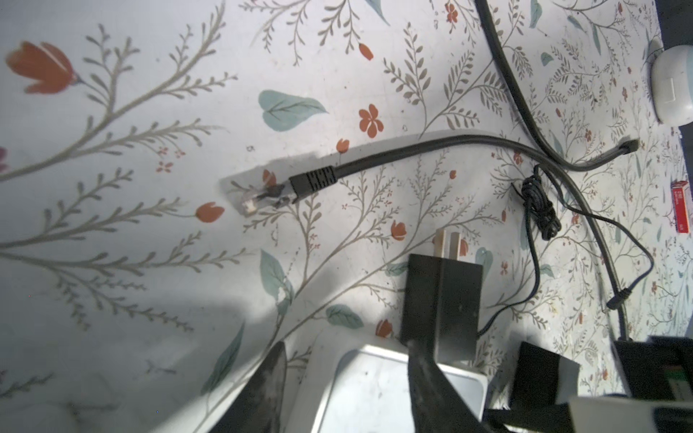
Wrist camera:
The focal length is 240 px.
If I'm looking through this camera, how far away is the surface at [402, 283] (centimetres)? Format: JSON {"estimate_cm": 14.3}
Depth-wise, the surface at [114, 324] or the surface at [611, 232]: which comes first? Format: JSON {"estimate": "surface at [114, 324]"}
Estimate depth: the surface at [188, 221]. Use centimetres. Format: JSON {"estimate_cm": 9.6}
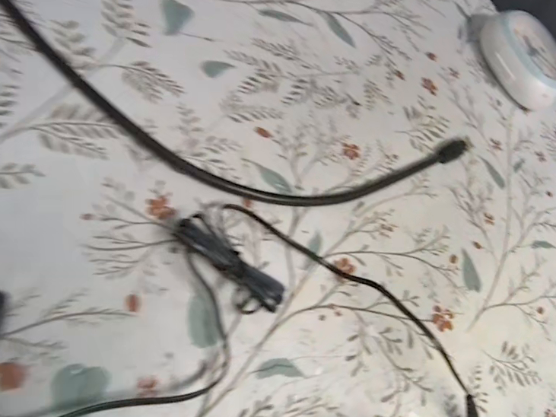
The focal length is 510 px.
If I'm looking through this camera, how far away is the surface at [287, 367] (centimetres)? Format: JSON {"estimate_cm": 26.8}
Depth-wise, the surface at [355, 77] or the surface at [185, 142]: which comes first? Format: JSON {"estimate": "surface at [185, 142]"}
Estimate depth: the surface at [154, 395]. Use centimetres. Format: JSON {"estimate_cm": 24.1}
